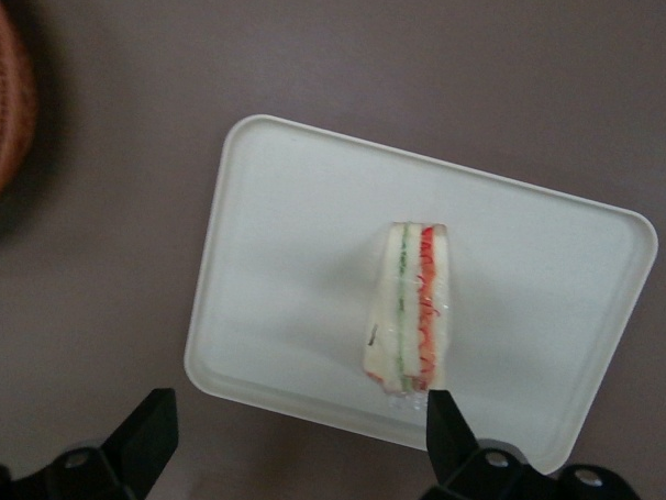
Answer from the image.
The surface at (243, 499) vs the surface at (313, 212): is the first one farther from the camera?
yep
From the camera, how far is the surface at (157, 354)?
0.417 m
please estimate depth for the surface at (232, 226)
0.386 m
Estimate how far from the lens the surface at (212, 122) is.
0.371 m
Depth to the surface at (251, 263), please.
0.391 m
